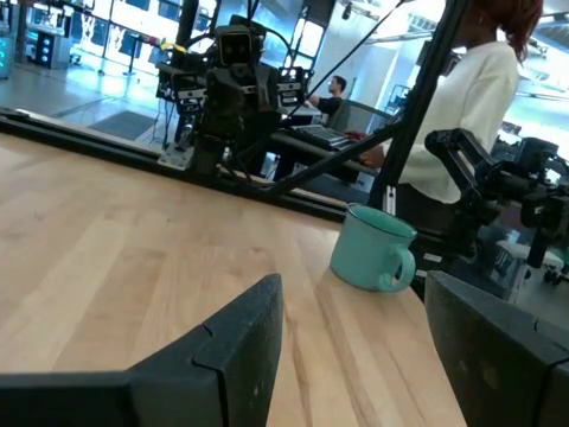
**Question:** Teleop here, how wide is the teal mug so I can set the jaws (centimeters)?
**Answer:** 11.3

